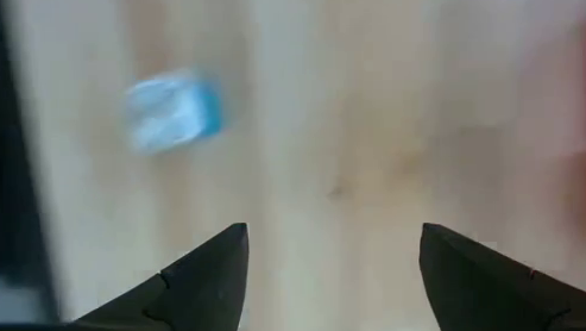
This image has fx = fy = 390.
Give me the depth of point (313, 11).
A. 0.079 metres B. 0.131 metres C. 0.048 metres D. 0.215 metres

D

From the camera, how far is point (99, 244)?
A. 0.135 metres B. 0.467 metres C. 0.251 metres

C

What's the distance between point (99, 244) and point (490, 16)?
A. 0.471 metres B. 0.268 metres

B

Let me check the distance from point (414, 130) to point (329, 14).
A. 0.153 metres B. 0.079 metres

B

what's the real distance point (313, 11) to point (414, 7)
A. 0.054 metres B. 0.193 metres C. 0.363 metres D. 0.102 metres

A

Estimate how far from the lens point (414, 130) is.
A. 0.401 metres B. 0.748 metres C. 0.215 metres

C

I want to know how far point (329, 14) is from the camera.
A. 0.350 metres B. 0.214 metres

B

